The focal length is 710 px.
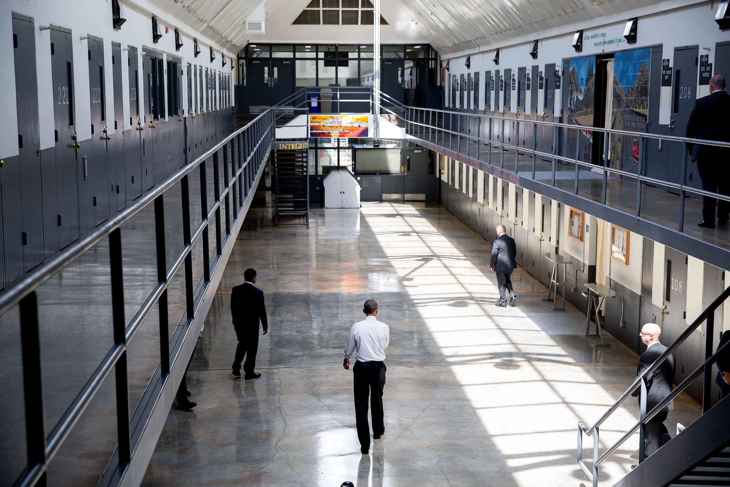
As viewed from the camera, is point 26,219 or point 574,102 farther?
point 574,102

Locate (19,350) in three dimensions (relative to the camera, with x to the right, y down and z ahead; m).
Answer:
(-1.82, 0.56, 3.71)

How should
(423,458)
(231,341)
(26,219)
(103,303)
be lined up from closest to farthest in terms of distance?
(103,303) < (26,219) < (423,458) < (231,341)

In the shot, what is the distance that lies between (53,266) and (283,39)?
31.9 metres

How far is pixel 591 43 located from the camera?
15.1 meters

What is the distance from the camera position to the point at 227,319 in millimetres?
14406

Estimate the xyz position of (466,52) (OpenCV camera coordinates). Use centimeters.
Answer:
(394, -740, 2736)

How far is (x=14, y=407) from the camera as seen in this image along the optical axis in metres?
2.82

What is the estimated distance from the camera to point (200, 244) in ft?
22.4

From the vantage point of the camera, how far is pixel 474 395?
10.5 metres

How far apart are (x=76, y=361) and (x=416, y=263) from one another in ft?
54.8

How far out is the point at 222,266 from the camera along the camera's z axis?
6203 mm

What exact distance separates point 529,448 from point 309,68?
87.0ft

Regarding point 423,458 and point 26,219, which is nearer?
point 26,219

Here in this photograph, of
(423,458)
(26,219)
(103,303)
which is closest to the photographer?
(103,303)

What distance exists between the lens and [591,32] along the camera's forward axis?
15078 mm

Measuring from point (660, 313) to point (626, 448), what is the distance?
10.5 ft

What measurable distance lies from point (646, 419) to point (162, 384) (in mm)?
4289

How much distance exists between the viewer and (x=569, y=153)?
1631cm

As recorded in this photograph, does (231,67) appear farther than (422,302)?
Yes

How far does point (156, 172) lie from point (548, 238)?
923 centimetres

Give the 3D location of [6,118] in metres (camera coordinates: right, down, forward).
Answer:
(-3.43, -1.20, 6.76)

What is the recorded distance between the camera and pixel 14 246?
6.73 m
